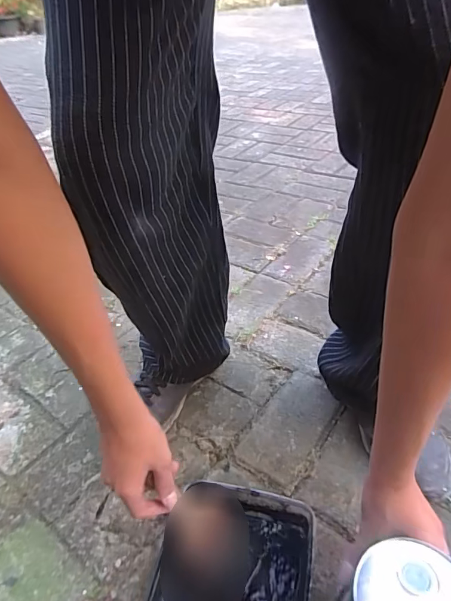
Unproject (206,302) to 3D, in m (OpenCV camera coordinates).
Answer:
(-0.025, 0.003, 0.556)

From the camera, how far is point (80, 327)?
32.9 centimetres

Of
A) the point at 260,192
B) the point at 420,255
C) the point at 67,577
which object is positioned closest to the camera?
the point at 420,255

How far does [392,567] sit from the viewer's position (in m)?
0.353

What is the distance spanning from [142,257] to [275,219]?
83.9cm

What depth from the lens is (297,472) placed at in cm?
56.6

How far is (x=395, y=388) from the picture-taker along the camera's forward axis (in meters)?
0.327

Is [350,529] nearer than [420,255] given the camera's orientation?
No

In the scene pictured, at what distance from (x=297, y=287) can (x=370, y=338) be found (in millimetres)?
454

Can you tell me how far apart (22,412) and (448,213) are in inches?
27.17

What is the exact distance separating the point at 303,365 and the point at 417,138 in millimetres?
495

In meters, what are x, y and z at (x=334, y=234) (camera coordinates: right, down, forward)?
(0.289, -0.174, 1.086)

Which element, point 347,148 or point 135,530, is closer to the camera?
point 347,148

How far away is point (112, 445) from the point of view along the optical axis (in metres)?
0.390

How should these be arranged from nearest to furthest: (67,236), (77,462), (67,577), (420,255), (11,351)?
(420,255) < (67,236) < (67,577) < (77,462) < (11,351)

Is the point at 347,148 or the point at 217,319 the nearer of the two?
the point at 347,148

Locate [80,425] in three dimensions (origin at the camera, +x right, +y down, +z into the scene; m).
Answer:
(-0.230, 0.200, 0.659)

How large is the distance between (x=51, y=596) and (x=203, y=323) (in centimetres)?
36.1

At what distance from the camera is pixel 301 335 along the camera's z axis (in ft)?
2.654

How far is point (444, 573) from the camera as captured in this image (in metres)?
0.343

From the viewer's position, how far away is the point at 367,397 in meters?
0.510

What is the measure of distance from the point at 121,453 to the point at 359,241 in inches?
12.50

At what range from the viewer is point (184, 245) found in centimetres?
45.3
